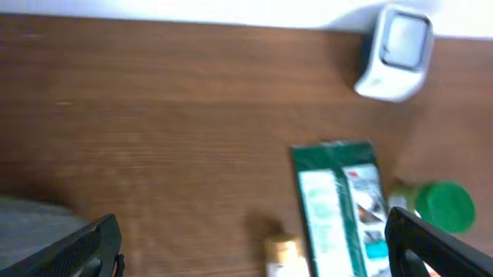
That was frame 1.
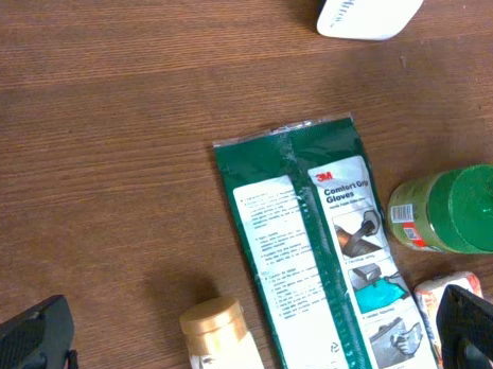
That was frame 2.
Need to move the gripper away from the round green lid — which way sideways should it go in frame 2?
Left.
